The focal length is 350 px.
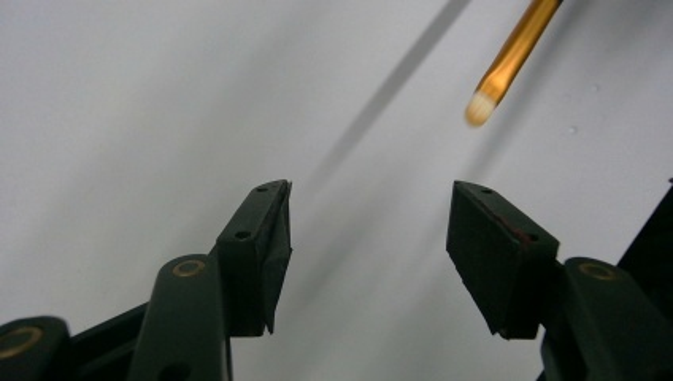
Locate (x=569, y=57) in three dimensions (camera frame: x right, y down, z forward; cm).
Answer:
(11.3, -6.5, 16.6)

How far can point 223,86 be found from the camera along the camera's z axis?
0.159m

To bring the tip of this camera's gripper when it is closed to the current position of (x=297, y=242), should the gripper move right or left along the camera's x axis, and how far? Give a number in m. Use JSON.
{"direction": "left", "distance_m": 0.028}

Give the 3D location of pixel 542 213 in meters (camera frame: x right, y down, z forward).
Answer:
(0.099, 0.011, 0.166)

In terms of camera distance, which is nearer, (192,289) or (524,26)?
(192,289)

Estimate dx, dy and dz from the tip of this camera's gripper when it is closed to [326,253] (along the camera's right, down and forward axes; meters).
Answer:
(-0.015, 0.021, 0.047)

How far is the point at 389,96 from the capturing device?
0.531 feet

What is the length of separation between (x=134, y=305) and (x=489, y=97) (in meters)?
0.193

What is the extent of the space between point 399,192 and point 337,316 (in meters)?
0.065

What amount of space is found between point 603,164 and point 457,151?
74 mm

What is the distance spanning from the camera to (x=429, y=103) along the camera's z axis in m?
0.163

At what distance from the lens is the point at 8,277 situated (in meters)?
0.155

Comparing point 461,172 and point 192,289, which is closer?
point 192,289

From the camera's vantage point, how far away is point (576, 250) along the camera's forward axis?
167 millimetres

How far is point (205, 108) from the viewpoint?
159 millimetres

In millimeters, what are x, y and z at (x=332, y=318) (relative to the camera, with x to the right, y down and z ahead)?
(-2, 59, 161)

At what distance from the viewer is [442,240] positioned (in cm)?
16.3

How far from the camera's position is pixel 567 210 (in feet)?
0.545

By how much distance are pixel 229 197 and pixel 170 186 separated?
27 millimetres

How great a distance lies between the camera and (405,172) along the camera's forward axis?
162 millimetres

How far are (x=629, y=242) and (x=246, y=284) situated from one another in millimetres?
189

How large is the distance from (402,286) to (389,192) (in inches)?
1.75

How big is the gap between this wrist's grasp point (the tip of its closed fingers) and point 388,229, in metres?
0.052

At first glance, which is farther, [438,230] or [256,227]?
[438,230]

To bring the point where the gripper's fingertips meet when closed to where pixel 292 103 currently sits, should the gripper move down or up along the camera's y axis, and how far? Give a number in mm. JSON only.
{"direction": "up", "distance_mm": 48}
